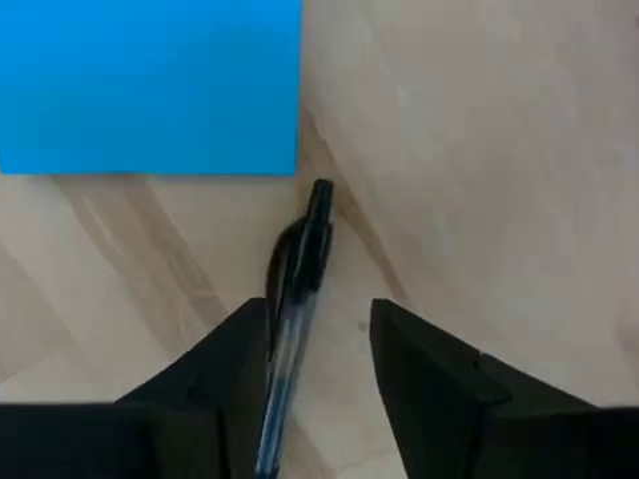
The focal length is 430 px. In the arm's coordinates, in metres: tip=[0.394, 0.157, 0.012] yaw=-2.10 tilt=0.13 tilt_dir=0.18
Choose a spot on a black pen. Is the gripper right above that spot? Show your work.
Black pen: at (301, 252)
Where the gripper would land: (316, 296)
Error right in the image: about -0.004 m
Error up in the image: about 0.013 m
Image right, in the arm's axes = (cos(yaw), sin(yaw)) = (cos(-2.10), sin(-2.10)) = (-0.505, -0.863)
Image up, in the arm's axes = (-sin(yaw), cos(yaw)) = (0.863, -0.505)
Move = error right * image right + error up * image up = -0.004 * (-0.505, -0.863) + 0.013 * (0.863, -0.505) = (0.013, -0.003) m
Goal = tip + move = (0.394, 0.157) + (0.013, -0.003) = (0.407, 0.154) m
Length of the move = sqrt(0.013^2 + (-0.003)^2) = 0.013 m
Lined up (within 0.02 m)? 0.013 < 0.02, so yes
